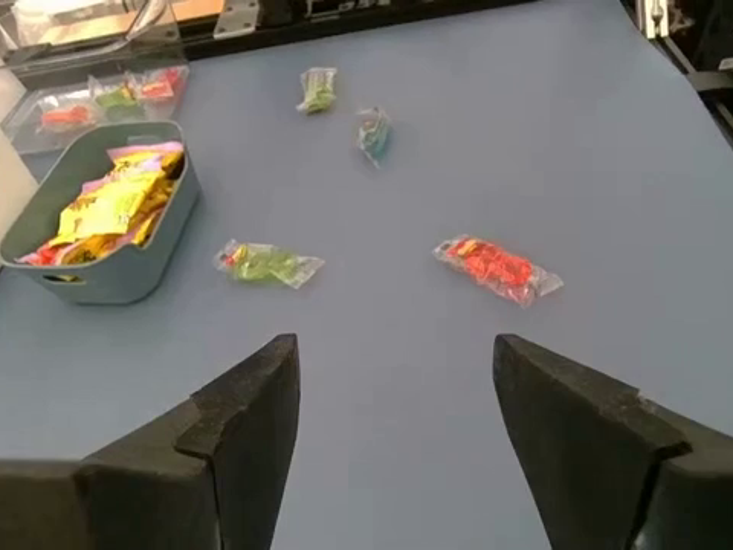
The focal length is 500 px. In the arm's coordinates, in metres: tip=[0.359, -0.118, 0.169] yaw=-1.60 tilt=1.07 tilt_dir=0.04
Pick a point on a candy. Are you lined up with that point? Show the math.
Candy: pixel (519, 281)
Spot straight below the gripper: below the picture
Gap right in the picture ≈ 0.077 m
Gap up in the picture ≈ 0.149 m
Picture right, in the arm's axes = (cos(yaw), sin(yaw)) = (cos(-1.60), sin(-1.60)) = (-0.029, -1.000)
Picture up, in the arm's axes = (-sin(yaw), cos(yaw)) = (1.000, -0.029)
Move = gap right × picture right + gap up × picture up = 0.077 × (-0.029, -1.000) + 0.149 × (1.000, -0.029) = (0.147, -0.081) m
New position = tip + move = (0.359, -0.118) + (0.147, -0.081) = (0.506, -0.199) m
Distance to move = √(0.147² + (-0.081)²) = 0.168 m
Lined up (within 0.02 m)? 0.168 ≥ 0.02, so no
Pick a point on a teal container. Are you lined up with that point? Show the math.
Teal container: pixel (115, 280)
Spot straight below the gripper: below the picture
Gap right in the picture ≈ -0.196 m
Gap up in the picture ≈ 0.168 m
Picture right, in the arm's axes = (cos(yaw), sin(yaw)) = (cos(-1.60), sin(-1.60)) = (-0.029, -1.000)
Picture up, in the arm's axes = (-sin(yaw), cos(yaw)) = (1.000, -0.029)
Move = gap right × picture right + gap up × picture up = -0.196 × (-0.029, -1.000) + 0.168 × (1.000, -0.029) = (0.174, 0.191) m
New position = tip + move = (0.359, -0.118) + (0.174, 0.191) = (0.533, 0.073) m
Distance to move = √(0.174² + 0.191²) = 0.258 m
Lined up (within 0.02 m)? 0.258 ≥ 0.02, so no
